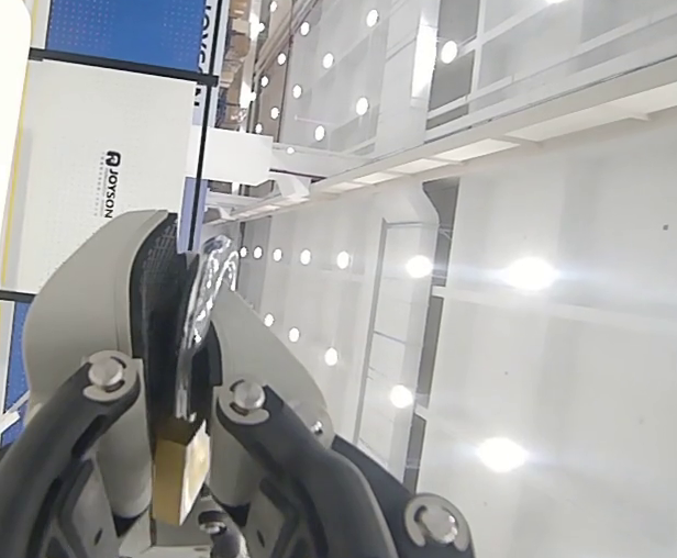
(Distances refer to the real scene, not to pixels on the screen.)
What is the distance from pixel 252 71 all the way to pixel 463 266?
5.312 meters

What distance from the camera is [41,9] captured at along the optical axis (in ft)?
8.484

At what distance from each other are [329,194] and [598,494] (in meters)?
6.178

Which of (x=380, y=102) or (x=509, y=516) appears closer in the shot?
(x=509, y=516)

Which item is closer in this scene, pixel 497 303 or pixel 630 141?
pixel 630 141

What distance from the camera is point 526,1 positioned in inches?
305.97

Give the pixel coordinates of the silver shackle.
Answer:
[212, 281]

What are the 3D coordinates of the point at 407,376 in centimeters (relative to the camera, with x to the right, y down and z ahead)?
(114.1, 167.3, 973.1)

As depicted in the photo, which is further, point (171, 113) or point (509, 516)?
point (509, 516)

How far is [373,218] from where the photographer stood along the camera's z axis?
1003.0 centimetres

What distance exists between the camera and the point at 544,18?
760.1 centimetres

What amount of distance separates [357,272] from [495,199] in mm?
2692

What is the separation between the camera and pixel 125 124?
2.860 meters

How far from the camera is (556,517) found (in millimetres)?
7700

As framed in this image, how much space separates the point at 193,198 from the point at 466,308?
6691mm

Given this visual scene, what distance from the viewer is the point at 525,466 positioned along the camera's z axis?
810.6cm

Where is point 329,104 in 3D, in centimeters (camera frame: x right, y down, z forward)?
(-15.9, -323.0, 997.4)

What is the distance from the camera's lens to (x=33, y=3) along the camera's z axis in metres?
2.567
